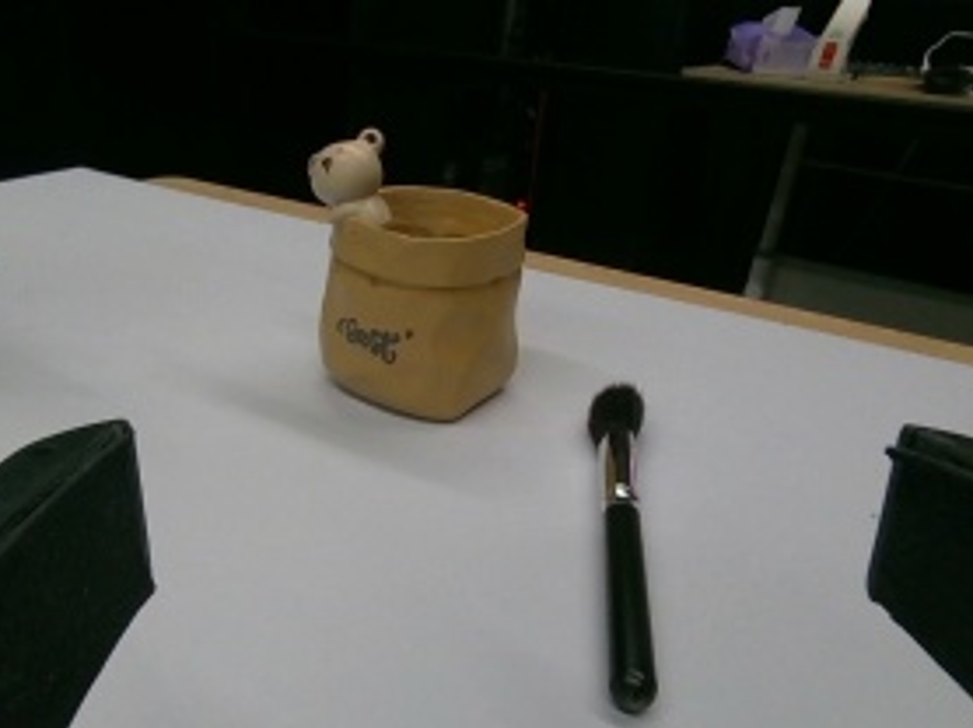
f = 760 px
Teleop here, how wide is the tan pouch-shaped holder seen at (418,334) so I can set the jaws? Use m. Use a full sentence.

The tan pouch-shaped holder seen at (418,334) is approximately 0.075m in width.

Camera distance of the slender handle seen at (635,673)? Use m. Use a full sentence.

From the lens, the slender handle seen at (635,673) is about 0.185m away.

